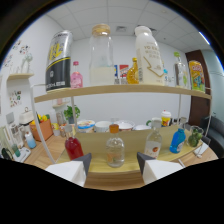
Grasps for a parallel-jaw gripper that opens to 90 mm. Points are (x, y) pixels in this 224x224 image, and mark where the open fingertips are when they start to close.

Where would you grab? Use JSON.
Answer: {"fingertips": [[103, 143], [127, 137]]}

